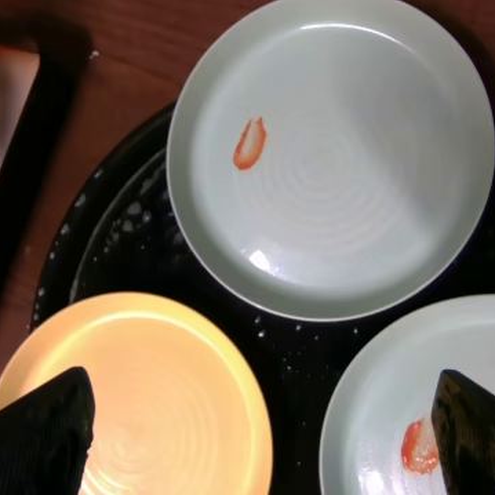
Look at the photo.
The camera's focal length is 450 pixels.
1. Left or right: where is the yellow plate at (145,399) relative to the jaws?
Going by the photo, left.
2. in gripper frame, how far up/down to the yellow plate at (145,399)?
Go 5.5 inches down.
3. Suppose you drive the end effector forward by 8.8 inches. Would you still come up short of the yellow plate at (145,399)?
no
